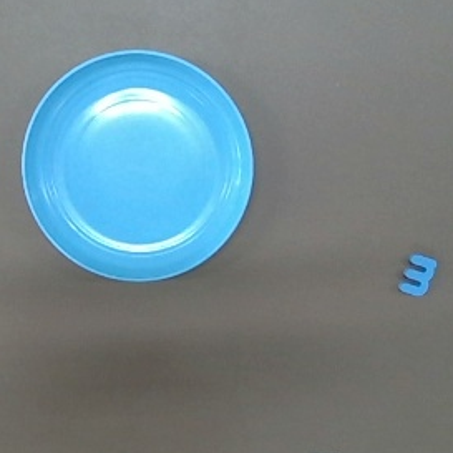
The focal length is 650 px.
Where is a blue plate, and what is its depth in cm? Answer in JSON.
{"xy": [136, 156], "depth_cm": 56.6}
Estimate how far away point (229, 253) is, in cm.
58.5
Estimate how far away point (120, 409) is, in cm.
61.0
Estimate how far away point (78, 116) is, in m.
0.56
